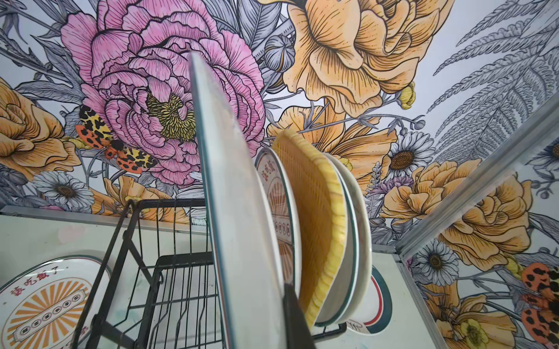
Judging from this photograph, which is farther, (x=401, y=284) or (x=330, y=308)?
(x=401, y=284)

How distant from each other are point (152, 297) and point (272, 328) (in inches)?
16.56

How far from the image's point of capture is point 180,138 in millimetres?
413

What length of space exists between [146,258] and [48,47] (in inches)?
16.31

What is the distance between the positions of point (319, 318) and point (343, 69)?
0.355 m

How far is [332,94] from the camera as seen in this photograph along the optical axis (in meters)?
0.366

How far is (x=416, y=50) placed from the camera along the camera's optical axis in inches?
12.74

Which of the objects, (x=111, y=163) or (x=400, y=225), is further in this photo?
(x=400, y=225)

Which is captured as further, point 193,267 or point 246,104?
point 193,267

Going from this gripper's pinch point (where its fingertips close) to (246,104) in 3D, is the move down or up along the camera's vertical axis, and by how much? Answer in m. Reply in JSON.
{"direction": "up", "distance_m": 0.194}

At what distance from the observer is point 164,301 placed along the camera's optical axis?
395 millimetres

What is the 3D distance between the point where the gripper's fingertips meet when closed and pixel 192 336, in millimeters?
408

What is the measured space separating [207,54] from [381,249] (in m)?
0.710

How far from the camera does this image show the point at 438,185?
0.512 meters

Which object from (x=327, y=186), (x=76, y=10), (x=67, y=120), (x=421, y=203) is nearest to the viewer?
(x=327, y=186)

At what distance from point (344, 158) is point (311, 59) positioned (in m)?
0.212

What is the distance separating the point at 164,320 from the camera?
15.83 inches

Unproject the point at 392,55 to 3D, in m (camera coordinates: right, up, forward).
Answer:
(0.200, 0.203, 0.328)

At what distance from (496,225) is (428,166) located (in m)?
0.191

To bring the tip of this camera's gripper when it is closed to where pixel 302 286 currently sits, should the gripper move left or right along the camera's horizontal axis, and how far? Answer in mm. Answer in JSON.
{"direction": "right", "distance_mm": 27}

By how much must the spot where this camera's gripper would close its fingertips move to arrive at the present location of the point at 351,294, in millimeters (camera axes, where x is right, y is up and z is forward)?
(69, -39, 77)

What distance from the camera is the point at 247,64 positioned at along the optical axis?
1.091ft

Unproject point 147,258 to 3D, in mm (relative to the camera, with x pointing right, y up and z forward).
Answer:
(-312, -169, 482)

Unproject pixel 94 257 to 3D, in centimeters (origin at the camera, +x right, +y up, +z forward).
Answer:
(-40.4, -15.1, 43.9)

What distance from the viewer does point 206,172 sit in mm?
75

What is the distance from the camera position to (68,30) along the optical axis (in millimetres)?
299

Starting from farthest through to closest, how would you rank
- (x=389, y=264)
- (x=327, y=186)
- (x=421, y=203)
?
(x=389, y=264), (x=421, y=203), (x=327, y=186)
